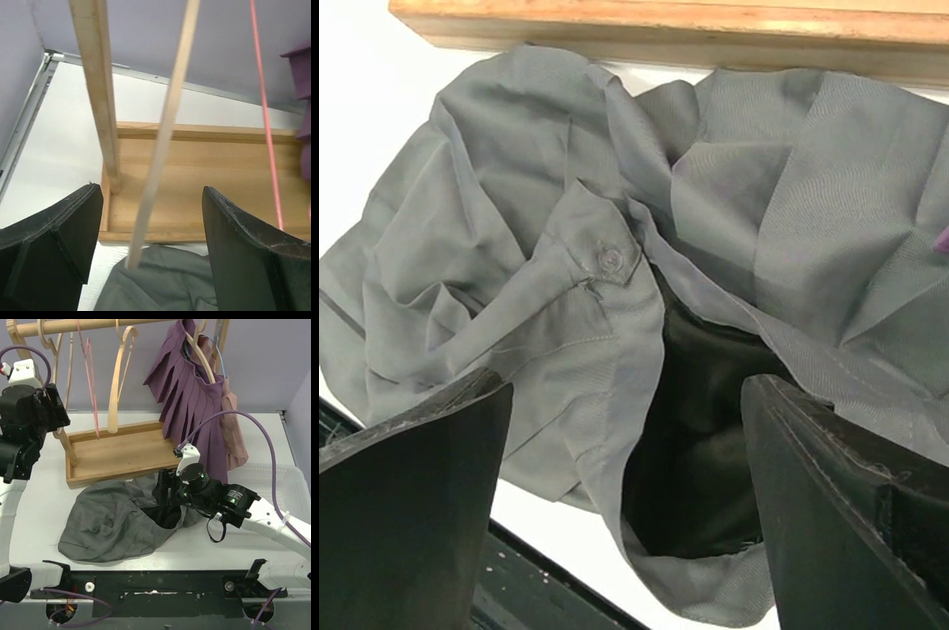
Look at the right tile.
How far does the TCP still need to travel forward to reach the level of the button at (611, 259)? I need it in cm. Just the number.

16.7

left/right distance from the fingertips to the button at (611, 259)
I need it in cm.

1.0 to the left

